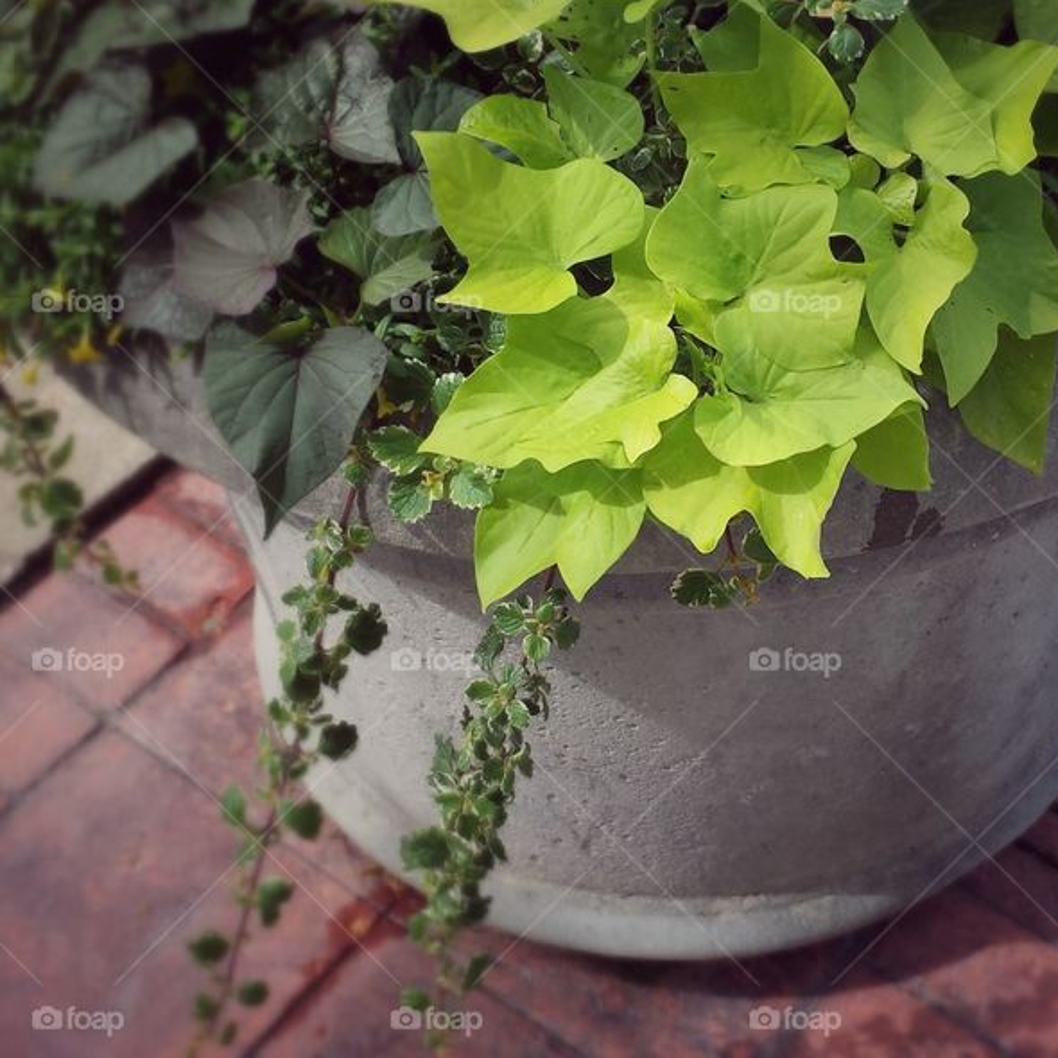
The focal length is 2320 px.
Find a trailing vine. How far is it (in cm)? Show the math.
Pixel: (481, 786)
Edges: (431, 1037), (546, 592)
Size in the image = √((546 - 431)² + (1037 - 592)²) = 460 px
True size ≈ 25.0 cm
Distance = focal length · true size / size in the image = 2320 · 25.0 / 460 = 126.1 cm
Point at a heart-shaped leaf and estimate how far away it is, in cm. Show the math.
Pixel: (289, 404)
Edges: (266, 531), (330, 329)
Size in the image = √((330 - 266)² + (531 - 329)²) = 212 px
True size ≈ 10.7 cm
Distance = focal length · true size / size in the image = 2320 · 10.7 / 212 = 117.1 cm
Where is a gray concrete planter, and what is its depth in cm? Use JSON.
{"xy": [847, 664], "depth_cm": 135.0}
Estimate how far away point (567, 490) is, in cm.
114.4
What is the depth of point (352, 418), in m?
1.155
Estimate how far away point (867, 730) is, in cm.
141.1
